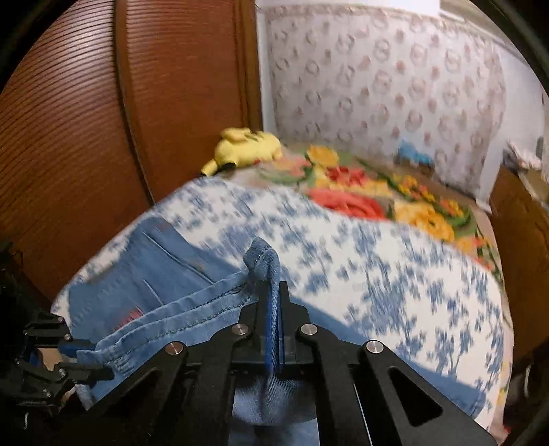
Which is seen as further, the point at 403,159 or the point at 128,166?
the point at 403,159

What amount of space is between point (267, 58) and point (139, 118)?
1.615 metres

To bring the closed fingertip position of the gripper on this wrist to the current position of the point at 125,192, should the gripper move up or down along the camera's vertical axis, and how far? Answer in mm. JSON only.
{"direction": "up", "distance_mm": 203}

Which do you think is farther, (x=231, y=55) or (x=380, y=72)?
(x=380, y=72)

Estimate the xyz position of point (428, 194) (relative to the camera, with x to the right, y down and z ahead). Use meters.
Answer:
(0.795, -0.221, 0.891)

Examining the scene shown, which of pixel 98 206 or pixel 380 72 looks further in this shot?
pixel 380 72

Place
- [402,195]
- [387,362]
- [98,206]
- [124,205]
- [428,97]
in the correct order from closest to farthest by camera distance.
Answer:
[387,362] < [98,206] < [124,205] < [402,195] < [428,97]

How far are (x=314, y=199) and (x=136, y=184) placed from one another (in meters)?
0.689

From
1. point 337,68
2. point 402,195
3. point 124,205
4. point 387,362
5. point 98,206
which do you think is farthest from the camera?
point 337,68

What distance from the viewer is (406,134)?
1.378 metres

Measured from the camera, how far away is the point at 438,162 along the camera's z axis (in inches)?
52.55

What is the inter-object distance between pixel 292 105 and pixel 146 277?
2008 millimetres

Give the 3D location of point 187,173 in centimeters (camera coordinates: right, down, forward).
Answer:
(-36.6, -28.1, 87.4)

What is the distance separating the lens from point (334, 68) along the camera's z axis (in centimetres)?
133.2

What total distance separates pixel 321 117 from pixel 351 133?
11.97 inches

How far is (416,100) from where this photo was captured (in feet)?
3.801

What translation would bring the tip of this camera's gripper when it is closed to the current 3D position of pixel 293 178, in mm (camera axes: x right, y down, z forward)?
(96, -301, 819)

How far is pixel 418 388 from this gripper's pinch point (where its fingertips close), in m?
0.096

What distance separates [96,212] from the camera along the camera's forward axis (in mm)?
576

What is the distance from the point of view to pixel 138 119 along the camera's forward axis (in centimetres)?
57.2

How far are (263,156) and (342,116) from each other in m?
1.091

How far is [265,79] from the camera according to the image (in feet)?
5.515

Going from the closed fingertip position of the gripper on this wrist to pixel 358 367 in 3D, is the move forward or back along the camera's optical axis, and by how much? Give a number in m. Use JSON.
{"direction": "back", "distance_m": 0.057}

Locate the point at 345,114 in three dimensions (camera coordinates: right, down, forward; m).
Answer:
(0.619, -1.039, 1.558)

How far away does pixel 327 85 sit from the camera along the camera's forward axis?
146.6 cm

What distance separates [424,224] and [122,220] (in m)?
1.176

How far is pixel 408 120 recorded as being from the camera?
130.0cm
